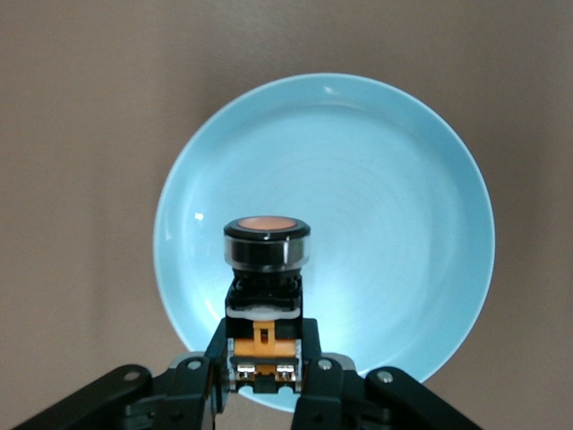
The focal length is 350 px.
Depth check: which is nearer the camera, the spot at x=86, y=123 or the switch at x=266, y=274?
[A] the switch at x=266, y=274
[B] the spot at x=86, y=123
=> A
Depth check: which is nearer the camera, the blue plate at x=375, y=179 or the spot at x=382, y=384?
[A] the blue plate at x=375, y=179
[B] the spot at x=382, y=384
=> B
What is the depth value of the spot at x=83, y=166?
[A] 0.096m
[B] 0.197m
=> B
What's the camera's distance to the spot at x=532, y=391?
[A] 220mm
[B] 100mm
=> A
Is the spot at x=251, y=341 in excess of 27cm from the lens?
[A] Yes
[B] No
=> B
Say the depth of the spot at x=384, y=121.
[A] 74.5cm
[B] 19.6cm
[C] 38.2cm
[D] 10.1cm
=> B
